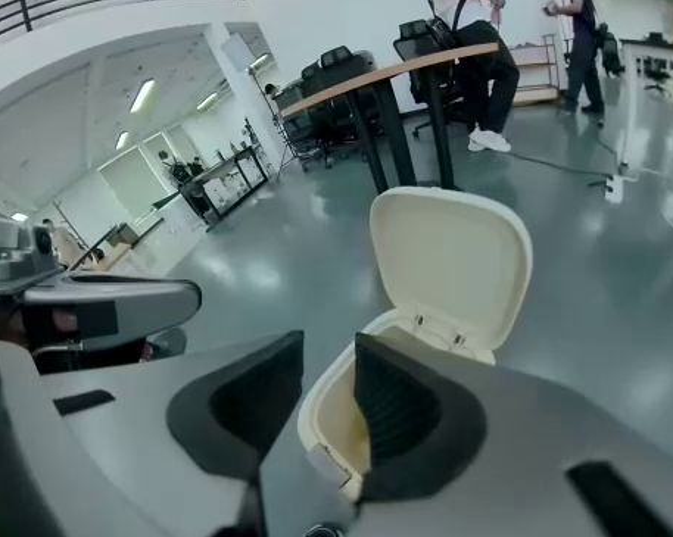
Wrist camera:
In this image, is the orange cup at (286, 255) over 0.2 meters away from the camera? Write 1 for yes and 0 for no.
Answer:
I can't see the orange cup here.
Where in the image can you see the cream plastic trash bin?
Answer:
(446, 255)
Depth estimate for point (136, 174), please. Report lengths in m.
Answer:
4.71 meters
